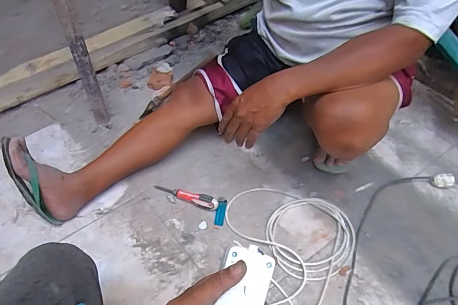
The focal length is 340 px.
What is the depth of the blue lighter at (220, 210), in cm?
87.9
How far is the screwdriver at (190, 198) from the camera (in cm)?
89.3
